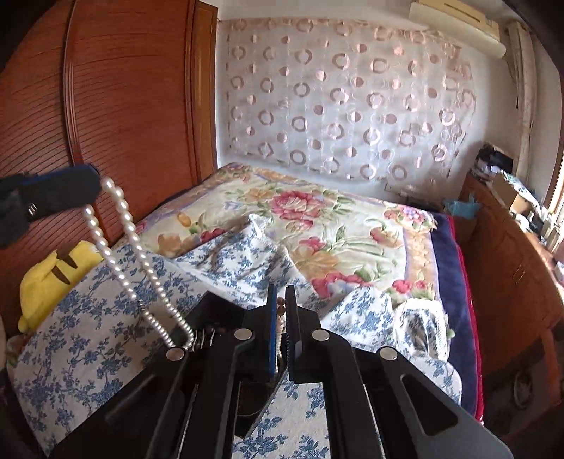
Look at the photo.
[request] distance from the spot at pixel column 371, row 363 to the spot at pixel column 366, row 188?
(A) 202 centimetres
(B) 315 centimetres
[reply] (A) 202 centimetres
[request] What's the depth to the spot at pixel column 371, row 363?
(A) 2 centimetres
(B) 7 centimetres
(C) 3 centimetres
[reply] (B) 7 centimetres
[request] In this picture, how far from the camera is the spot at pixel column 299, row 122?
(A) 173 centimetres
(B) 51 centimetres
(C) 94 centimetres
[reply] (A) 173 centimetres
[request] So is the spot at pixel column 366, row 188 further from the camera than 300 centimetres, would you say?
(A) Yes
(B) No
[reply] (B) No
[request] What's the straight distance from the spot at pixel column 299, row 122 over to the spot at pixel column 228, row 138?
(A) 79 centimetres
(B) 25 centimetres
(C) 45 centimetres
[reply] (A) 79 centimetres
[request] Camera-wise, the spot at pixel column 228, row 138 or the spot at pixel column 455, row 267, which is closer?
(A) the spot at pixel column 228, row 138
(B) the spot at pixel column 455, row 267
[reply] (B) the spot at pixel column 455, row 267
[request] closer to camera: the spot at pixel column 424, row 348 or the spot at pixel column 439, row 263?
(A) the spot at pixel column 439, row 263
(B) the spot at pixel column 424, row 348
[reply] (B) the spot at pixel column 424, row 348
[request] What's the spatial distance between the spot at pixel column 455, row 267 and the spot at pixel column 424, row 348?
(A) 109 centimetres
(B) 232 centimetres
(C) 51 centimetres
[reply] (C) 51 centimetres
